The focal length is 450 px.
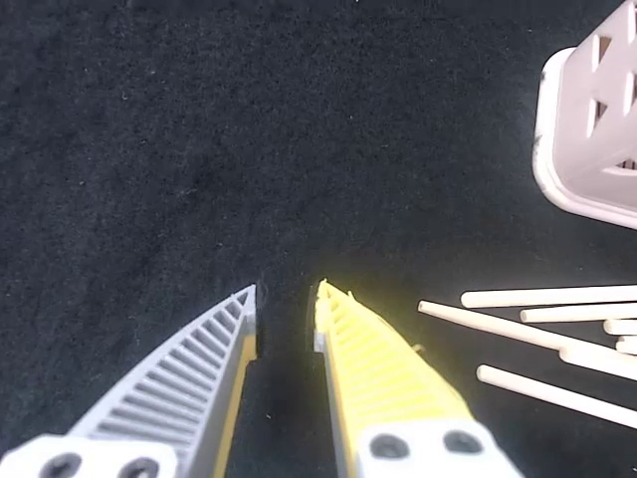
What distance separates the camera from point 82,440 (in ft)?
0.22

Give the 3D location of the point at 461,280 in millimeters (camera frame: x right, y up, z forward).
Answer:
(55, -16, 162)

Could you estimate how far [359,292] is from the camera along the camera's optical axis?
15.7 cm

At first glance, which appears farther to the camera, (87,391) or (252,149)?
(252,149)

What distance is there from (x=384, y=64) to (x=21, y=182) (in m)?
0.14

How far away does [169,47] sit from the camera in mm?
172

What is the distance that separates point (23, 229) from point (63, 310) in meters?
0.03

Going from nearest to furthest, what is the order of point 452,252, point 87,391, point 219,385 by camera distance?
point 219,385, point 87,391, point 452,252

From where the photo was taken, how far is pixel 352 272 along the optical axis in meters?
0.16

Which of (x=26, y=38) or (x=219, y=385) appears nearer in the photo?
(x=219, y=385)

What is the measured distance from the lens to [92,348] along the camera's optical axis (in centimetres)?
14.3

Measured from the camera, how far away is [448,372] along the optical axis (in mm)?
154

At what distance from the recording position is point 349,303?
126 millimetres

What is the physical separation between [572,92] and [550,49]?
37 mm

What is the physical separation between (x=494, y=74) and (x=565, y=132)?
4.0 cm

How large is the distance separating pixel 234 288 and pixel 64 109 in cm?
8.8

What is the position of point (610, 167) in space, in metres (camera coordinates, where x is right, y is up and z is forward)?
(0.096, 0.021, 0.144)

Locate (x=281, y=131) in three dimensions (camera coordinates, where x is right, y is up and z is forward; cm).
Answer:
(-1.0, 3.8, 16.8)

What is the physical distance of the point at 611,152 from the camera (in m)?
0.14

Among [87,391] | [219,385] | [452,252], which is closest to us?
[219,385]

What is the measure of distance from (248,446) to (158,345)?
0.04m

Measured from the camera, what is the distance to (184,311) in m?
0.15
